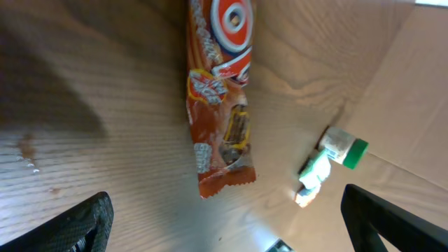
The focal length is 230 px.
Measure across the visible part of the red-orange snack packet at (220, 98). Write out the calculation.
Actual span ≈ 3.6 cm
Endpoints: (187, 99), (246, 98)
Span in the image = √((246 − 187)² + (99 − 98)²) = 59 px
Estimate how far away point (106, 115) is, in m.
0.113
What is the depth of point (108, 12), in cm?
9.3
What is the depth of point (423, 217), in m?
0.575
